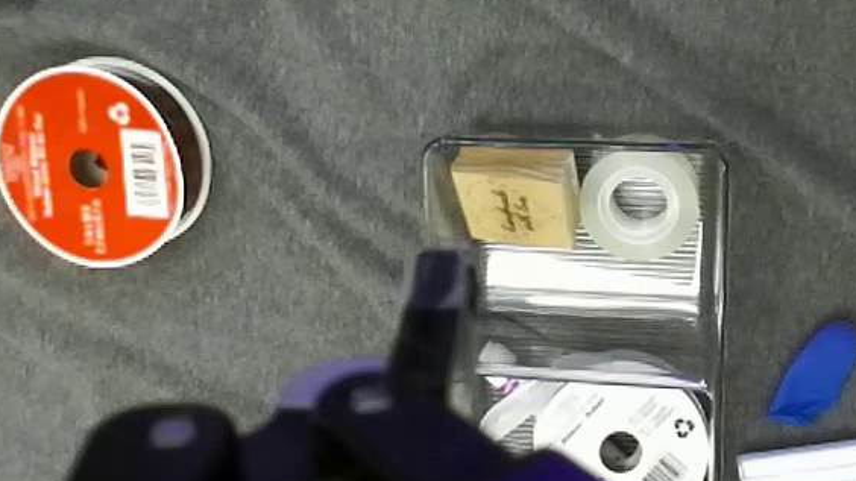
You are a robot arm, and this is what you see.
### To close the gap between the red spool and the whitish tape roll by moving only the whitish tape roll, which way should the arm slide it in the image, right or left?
Left

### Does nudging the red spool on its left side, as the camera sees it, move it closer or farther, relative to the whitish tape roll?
Closer

